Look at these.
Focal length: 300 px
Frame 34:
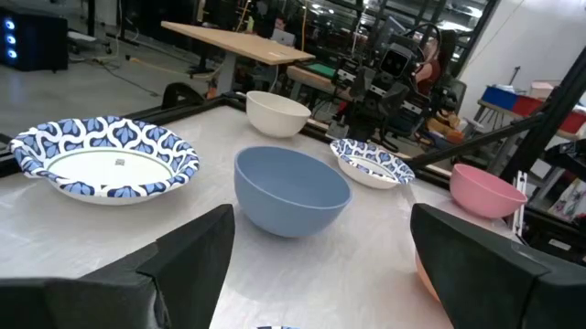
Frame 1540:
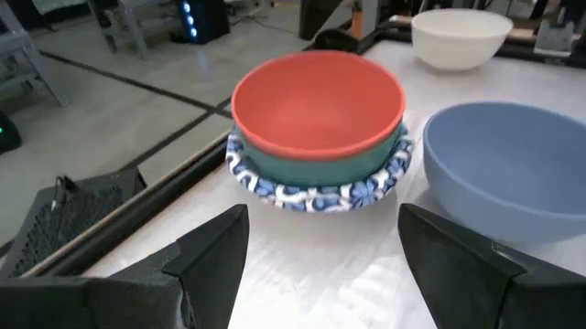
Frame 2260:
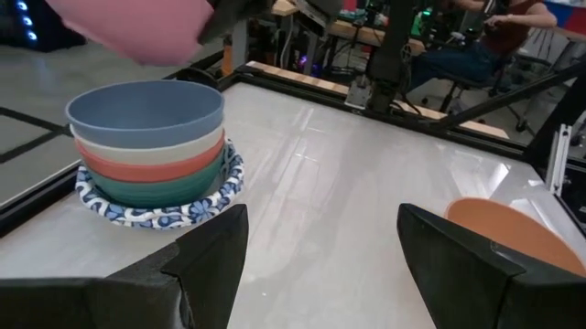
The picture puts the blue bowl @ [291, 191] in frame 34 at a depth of 44 centimeters.
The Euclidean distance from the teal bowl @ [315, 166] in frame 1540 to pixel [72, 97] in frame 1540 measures 259 centimeters.
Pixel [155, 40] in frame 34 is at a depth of 421 centimeters.
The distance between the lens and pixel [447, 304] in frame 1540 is 8 centimeters.
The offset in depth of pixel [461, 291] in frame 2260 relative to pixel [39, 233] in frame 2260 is -25 centimeters.
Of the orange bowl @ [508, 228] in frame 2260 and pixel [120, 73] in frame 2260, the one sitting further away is pixel [120, 73] in frame 2260.
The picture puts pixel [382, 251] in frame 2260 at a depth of 39 centimeters.
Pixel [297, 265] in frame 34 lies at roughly 34 centimeters from the camera.
